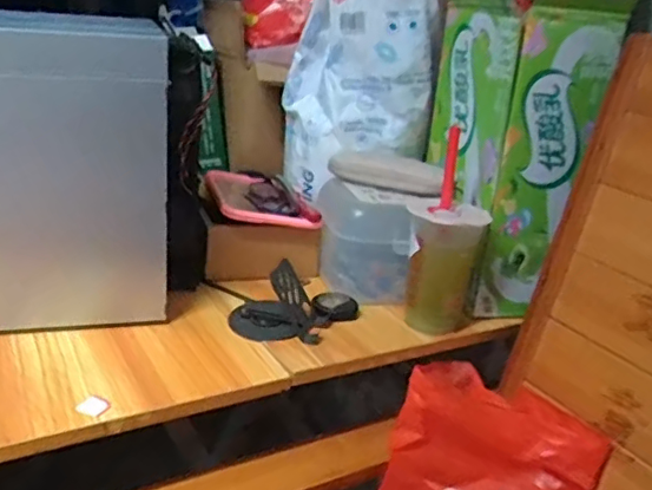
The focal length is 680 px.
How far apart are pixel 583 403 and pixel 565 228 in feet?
0.604

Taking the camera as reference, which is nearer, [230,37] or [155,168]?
[155,168]

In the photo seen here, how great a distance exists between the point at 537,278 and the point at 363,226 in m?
0.205

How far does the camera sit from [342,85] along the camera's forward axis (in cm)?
87.3

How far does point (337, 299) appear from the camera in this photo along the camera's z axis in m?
0.774

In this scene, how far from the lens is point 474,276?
0.776 meters

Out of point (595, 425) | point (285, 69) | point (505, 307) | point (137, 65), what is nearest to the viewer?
point (137, 65)

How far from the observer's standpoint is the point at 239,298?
771 mm

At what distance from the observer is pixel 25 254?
2.122 feet

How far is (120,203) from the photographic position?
0.658 m

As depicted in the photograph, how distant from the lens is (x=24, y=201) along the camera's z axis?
63.3 cm

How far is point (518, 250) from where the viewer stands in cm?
76.9

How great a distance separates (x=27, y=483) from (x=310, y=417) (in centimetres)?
57.7

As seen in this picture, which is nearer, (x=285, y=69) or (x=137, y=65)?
(x=137, y=65)

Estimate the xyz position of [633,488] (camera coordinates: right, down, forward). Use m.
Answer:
(0.278, 0.219, 0.625)

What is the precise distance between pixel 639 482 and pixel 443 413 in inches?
7.08

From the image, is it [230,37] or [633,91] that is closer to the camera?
[633,91]

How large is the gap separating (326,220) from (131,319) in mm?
254

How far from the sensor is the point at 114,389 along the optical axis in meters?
0.594

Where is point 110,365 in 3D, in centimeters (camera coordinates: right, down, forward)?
(-20.0, 11.1, 62.7)

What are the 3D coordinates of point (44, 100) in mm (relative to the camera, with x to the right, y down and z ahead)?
(-255, -130, 604)

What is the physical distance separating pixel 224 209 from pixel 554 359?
0.396m

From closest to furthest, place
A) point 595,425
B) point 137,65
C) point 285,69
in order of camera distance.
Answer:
point 137,65, point 595,425, point 285,69
